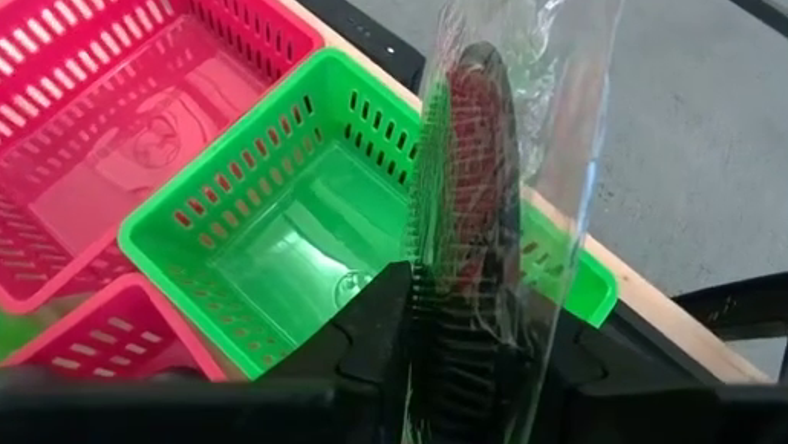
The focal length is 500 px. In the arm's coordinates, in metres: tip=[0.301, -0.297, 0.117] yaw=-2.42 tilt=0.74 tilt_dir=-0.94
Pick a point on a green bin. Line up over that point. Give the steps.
Green bin: pixel (267, 231)
Where the gripper would land: (444, 280)
Gap right in the image ~ -0.061 m
Gap up in the image ~ 0.049 m
Image right, in the arm's axes = (cos(yaw), sin(yaw)) = (cos(-2.42), sin(-2.42)) = (-0.751, -0.661)
Image up, in the arm's axes = (-sin(yaw), cos(yaw)) = (0.661, -0.751)
Move = gap right * image right + gap up * image up = -0.061 * (-0.751, -0.661) + 0.049 * (0.661, -0.751) = (0.078, 0.004) m
Target = tip + move = (0.301, -0.297) + (0.078, 0.004) = (0.379, -0.293) m
Distance to move = sqrt(0.078**2 + 0.004**2) = 0.078 m
Lined up before the move (within 0.02 m)? 0.078 >= 0.02, so no
